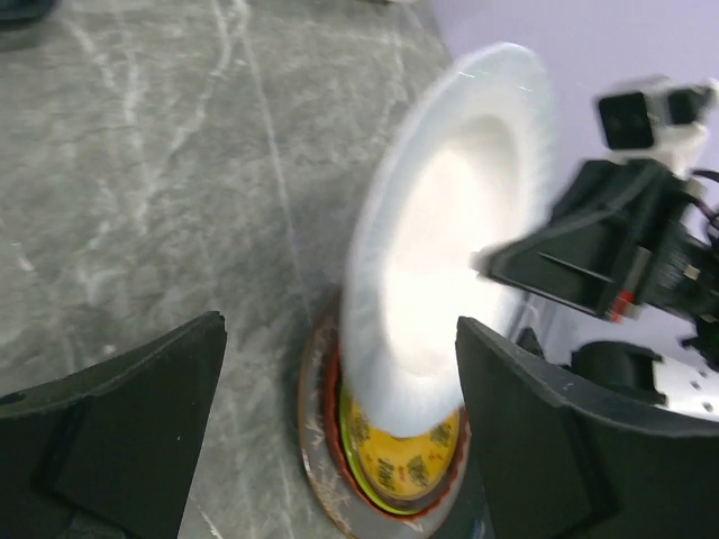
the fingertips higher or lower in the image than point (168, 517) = higher
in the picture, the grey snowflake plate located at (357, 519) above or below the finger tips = below
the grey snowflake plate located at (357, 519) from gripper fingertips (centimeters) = 20.9
